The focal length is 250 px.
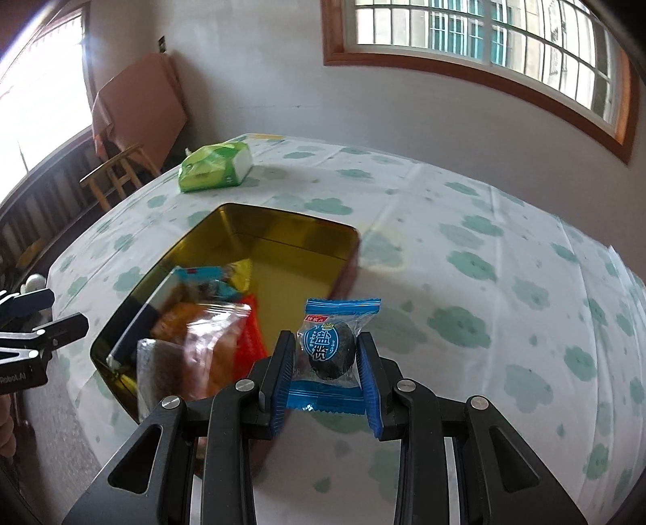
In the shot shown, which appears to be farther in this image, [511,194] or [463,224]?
[511,194]

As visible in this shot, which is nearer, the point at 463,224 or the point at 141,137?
the point at 463,224

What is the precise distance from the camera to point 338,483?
12.7cm

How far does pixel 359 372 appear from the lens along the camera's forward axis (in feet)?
0.338

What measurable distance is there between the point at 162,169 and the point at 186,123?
50.0 cm

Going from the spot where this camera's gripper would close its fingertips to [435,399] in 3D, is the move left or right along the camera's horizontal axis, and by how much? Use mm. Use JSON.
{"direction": "right", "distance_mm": 35}

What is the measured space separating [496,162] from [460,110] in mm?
274

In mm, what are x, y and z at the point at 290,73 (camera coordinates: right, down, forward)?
(-187, -1123, 1058)

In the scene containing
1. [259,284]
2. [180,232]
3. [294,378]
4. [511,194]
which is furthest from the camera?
[511,194]

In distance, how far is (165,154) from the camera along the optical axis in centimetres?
167.6

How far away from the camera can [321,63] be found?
93.8 cm

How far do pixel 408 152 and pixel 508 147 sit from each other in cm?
48.4

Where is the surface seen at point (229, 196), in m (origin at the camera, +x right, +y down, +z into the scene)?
(-0.162, -0.132, 0.391)

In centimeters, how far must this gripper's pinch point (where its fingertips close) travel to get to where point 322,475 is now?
10.4

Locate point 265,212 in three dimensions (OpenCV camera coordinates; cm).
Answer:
(-6.4, -6.7, 26.3)

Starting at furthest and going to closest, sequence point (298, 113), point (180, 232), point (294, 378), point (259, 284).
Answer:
point (298, 113) > point (180, 232) > point (259, 284) > point (294, 378)

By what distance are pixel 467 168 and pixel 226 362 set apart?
1.172m

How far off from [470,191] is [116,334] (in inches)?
21.83

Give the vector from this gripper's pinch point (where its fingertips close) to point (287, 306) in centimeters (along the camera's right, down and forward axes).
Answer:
(-3.6, -0.5, 10.7)

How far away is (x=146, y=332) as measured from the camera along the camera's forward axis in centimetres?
16.7

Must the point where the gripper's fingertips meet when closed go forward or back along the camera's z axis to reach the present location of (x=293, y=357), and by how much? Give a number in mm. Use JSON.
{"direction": "back", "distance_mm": 19}

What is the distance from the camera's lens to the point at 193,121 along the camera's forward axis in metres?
1.721

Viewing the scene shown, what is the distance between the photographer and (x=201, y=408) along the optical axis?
67mm

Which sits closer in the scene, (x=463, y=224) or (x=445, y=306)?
(x=445, y=306)

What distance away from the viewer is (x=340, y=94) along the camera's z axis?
101.7 cm

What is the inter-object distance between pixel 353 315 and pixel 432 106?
1.122 m

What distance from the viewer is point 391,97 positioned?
900 mm
